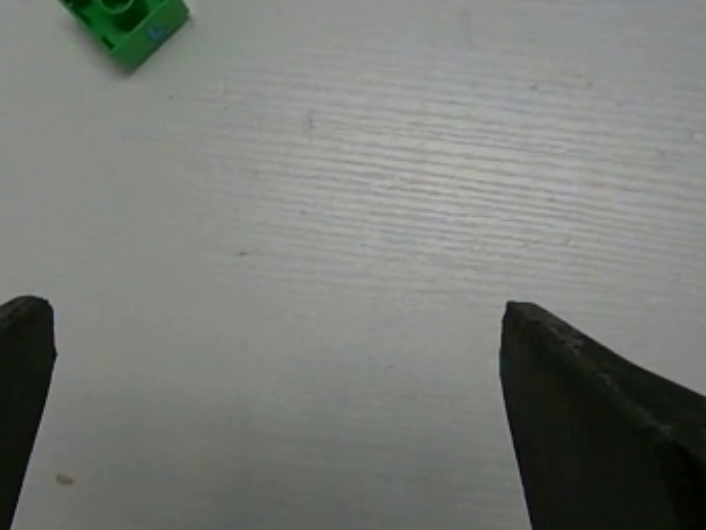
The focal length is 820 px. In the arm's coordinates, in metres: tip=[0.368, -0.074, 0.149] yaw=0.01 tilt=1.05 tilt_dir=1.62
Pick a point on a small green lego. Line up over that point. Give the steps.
Small green lego: at (131, 9)
Going straight down, the gripper lands at: (313, 340)
Gap right in the image ≈ -0.062 m
Gap up in the image ≈ 0.113 m
Image right, in the arm's axes = (cos(yaw), sin(yaw)) = (cos(0.01), sin(0.01)) = (1.000, 0.010)
Image up, in the arm's axes = (-sin(yaw), cos(yaw)) = (-0.010, 1.000)
Move = gap right * image right + gap up * image up = -0.062 * (1.000, 0.010) + 0.113 * (-0.010, 1.000) = (-0.063, 0.112) m
New position = tip + move = (0.368, -0.074) + (-0.063, 0.112) = (0.305, 0.038) m
Length of the move = sqrt((-0.063)^2 + 0.112^2) = 0.129 m
Lined up to begin with (within 0.02 m)? 0.129 >= 0.02, so no
